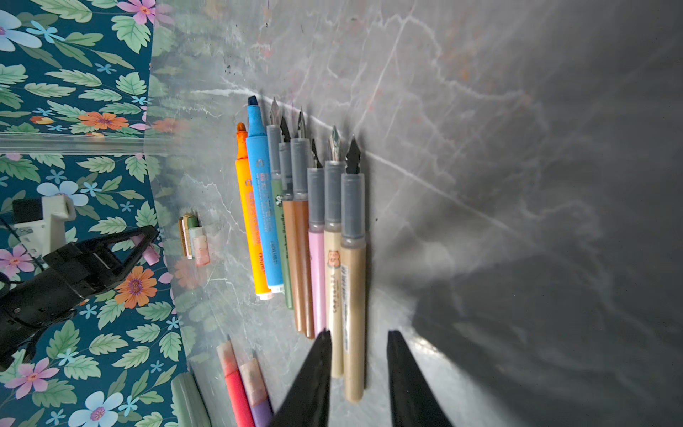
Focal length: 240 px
Report the horizontal and vertical correction that brings the gripper in line with the outer tan pen seen at (x=353, y=277).
Answer:
0.000 meters to the left, 0.011 meters up.
how far ahead along the gripper direction is the outer tan pen seen at (x=353, y=277)
Answer:
0.022 meters.
